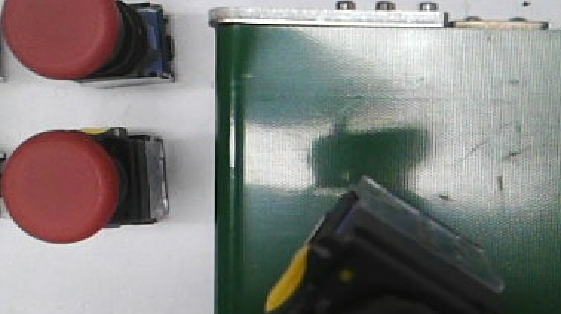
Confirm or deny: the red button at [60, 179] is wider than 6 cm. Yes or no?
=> No.
